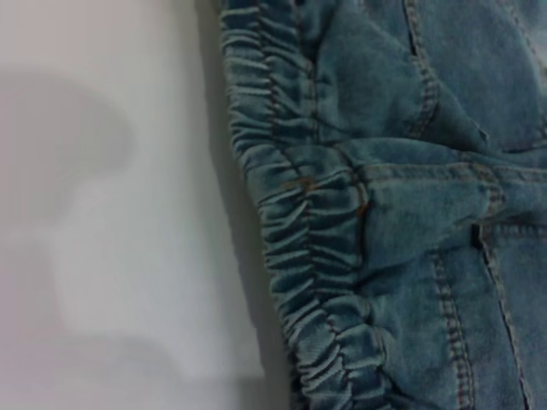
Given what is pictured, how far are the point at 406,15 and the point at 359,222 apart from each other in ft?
0.578

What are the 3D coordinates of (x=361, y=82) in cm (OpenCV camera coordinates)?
(5.0, -6.7, 27.7)

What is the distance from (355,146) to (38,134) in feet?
0.479

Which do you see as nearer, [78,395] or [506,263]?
[78,395]

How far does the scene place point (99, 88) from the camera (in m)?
0.249

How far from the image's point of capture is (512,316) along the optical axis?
27.9cm

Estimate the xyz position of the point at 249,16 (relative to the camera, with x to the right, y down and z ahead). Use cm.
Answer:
(-1.0, -10.0, 27.3)

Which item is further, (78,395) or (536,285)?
(536,285)

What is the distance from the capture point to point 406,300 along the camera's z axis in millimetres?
255

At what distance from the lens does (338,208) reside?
0.239 meters

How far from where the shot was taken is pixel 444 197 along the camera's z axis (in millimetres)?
257

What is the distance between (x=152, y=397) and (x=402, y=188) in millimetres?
145

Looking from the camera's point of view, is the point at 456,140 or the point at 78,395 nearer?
the point at 78,395

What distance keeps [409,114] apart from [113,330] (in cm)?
18.4

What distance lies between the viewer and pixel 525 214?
11.35 inches

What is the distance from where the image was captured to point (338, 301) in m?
0.235

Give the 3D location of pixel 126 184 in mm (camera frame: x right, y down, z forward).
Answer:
(-65, -11, 241)

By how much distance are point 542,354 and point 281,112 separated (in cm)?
19.1

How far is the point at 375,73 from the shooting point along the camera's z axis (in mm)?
279

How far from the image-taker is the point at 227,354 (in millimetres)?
239

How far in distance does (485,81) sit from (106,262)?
10.93 inches
